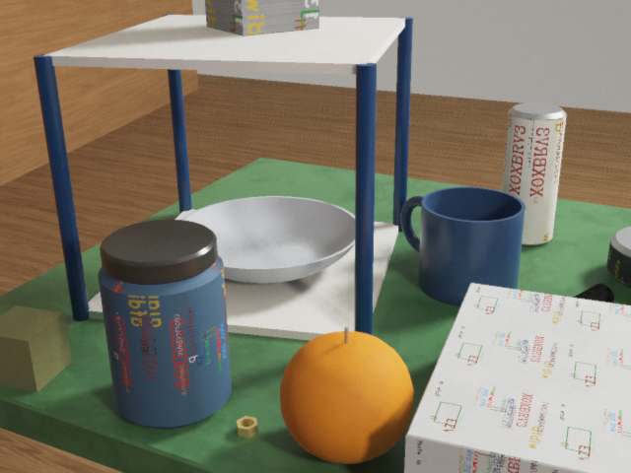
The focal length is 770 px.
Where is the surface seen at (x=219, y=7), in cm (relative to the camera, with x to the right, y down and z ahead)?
(-8.2, -19.6, 66.0)

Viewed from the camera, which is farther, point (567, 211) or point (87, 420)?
point (567, 211)

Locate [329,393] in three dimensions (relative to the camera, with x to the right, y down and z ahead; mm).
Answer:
(8, 88, 433)

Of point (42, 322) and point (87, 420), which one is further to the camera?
point (42, 322)

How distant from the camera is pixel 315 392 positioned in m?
0.436

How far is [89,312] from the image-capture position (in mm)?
641

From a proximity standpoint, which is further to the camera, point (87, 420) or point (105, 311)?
point (87, 420)

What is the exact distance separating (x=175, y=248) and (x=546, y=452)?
0.791 ft

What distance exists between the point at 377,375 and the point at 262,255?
307mm

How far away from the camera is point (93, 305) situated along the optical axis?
2.127ft

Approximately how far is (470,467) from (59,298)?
419 mm

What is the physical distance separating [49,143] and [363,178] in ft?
0.781

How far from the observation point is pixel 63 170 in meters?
0.590

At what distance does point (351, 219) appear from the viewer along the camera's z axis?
0.734 meters

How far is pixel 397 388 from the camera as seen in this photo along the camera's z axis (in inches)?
17.49

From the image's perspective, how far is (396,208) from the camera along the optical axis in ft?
2.614

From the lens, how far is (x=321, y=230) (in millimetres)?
757
